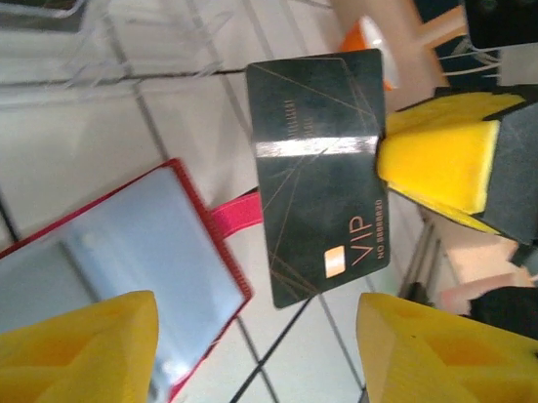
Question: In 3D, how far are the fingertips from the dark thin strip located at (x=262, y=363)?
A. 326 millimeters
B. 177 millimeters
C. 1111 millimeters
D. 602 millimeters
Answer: B

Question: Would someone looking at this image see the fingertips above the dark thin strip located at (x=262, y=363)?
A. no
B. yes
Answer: B

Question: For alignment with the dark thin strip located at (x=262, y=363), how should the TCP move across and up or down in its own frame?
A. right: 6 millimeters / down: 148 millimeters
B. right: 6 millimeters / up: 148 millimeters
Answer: A

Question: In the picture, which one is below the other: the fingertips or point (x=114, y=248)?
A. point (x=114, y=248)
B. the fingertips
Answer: B

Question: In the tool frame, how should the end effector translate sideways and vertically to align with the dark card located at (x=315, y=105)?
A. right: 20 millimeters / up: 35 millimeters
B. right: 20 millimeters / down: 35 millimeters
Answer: A

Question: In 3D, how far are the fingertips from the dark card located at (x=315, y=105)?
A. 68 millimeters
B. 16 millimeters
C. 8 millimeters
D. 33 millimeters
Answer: A

